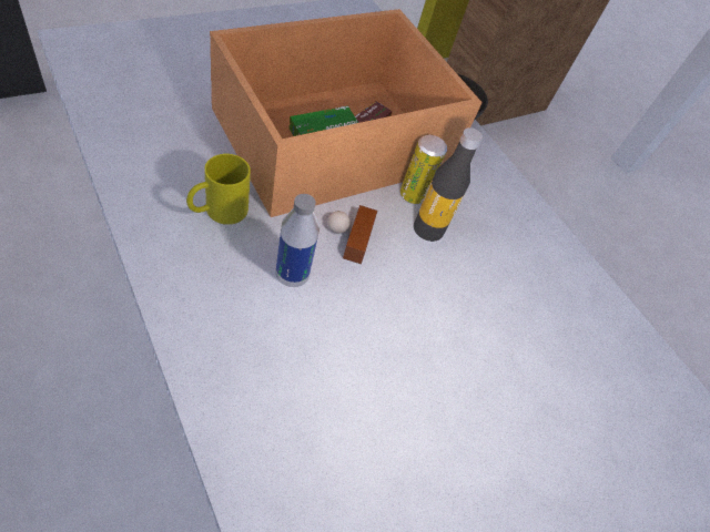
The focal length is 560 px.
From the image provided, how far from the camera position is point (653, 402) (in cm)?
90.9

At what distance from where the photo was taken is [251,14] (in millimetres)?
1324

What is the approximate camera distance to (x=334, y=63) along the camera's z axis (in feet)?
3.794

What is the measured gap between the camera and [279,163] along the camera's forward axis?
0.877 metres

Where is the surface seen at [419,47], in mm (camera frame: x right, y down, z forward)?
(128, -433, 1098)

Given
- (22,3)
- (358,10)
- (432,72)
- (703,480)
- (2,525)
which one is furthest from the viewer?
(22,3)

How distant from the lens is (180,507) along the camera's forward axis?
51.75 inches

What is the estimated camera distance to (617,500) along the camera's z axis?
801 millimetres

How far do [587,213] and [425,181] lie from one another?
1.407 metres

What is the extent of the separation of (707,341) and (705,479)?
1267 millimetres

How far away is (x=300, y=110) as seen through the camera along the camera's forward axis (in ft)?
3.791

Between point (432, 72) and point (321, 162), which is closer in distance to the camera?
point (321, 162)

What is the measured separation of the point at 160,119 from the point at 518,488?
89.6cm

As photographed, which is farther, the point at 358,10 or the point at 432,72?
the point at 358,10

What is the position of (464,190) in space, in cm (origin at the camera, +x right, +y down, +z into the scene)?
(18.0, -12.5, 91.7)

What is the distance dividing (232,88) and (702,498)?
0.988m

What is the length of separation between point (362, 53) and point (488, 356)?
0.683 m

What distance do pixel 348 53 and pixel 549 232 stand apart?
548 millimetres

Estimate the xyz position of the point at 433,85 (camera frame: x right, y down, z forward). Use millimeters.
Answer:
(154, -356, 1097)

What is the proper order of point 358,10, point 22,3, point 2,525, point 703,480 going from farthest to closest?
point 22,3 > point 358,10 > point 2,525 > point 703,480

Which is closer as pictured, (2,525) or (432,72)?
(432,72)

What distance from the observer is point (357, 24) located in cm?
110.5

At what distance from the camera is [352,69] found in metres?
1.192
